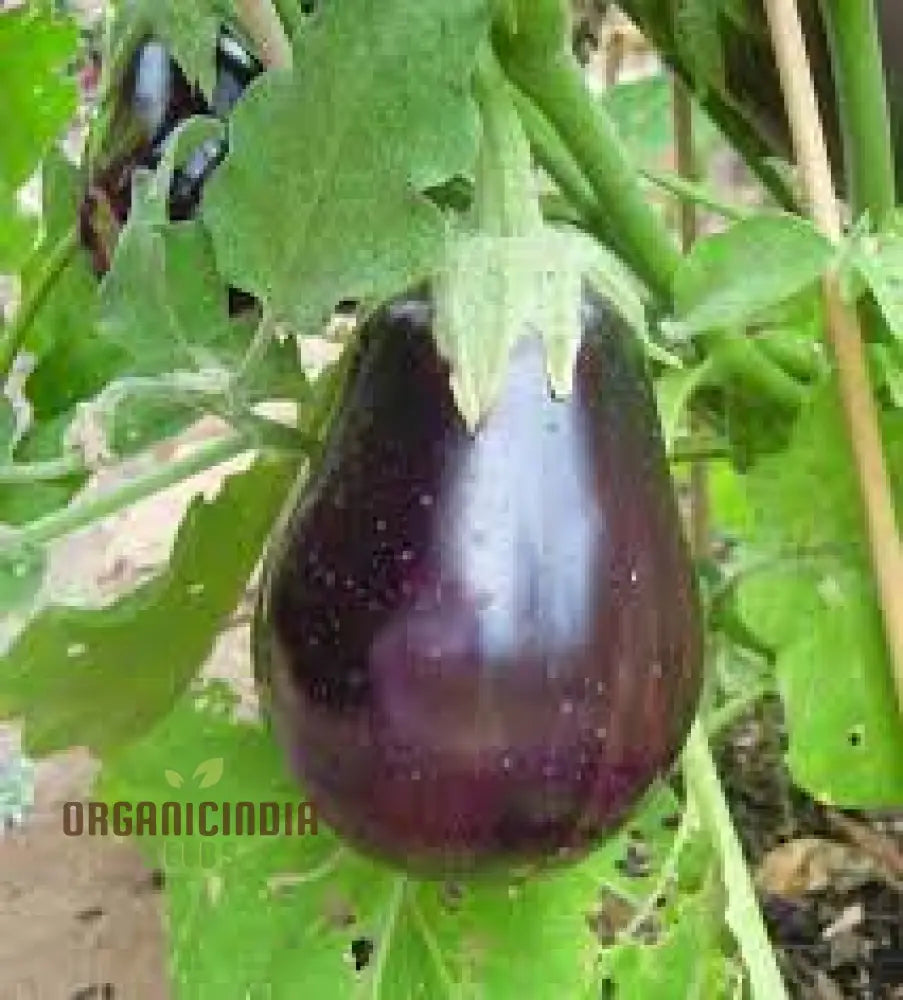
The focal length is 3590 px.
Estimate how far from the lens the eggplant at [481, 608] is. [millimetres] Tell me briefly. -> 941 mm, roughly.
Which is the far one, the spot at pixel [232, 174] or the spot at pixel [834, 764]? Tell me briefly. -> I'd go with the spot at pixel [834, 764].
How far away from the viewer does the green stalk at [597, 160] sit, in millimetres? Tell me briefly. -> Its depth is about 1018 mm.
